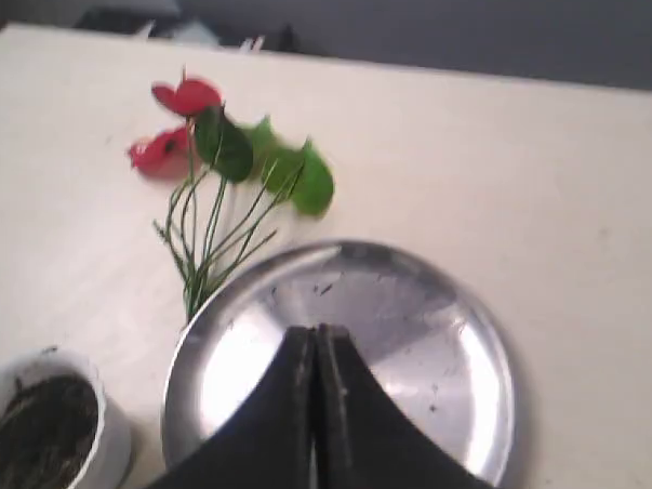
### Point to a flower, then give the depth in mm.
(187, 94), 519 millimeters

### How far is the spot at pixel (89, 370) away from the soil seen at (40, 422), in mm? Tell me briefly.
About 48 millimeters.

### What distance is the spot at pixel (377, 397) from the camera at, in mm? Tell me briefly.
Roughly 88 millimeters from the viewpoint.

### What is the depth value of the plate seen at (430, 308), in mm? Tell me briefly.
About 431 millimeters.

